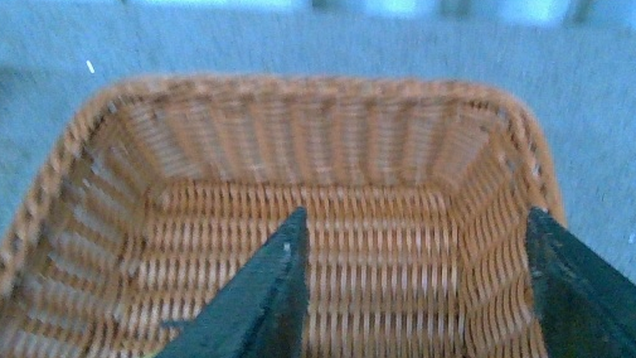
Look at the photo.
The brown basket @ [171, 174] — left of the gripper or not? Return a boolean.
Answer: True
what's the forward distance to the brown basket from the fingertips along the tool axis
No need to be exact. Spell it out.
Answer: One hundred fifty-seven millimetres.
